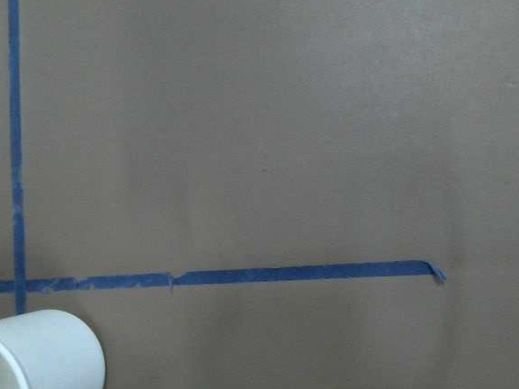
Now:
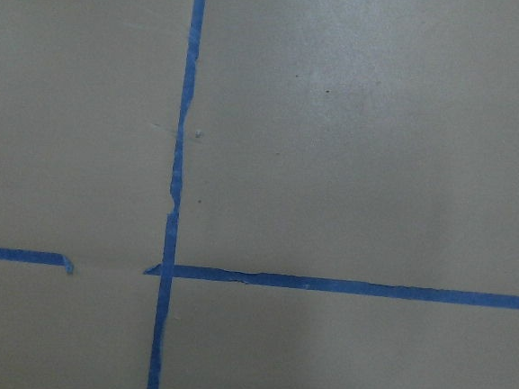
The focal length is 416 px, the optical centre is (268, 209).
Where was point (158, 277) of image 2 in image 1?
out of view
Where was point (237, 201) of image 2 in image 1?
out of view
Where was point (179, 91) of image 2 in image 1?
out of view
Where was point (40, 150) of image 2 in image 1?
[367, 140]
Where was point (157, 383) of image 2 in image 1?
out of view
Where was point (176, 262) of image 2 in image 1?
out of view
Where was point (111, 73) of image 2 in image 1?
[437, 31]
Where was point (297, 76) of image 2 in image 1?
out of view
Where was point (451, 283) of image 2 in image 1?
out of view
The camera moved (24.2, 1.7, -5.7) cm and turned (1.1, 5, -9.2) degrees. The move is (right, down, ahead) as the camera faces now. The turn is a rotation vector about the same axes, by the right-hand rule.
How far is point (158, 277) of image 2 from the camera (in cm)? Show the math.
Match in image 1: out of view, so can't triangulate
Depth ~ 33.5 cm
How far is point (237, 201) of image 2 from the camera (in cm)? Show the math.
Match in image 1: out of view, so can't triangulate
Depth ~ 33.7 cm
